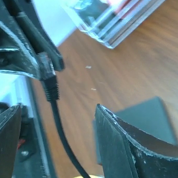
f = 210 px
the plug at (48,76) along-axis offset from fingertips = 28 mm
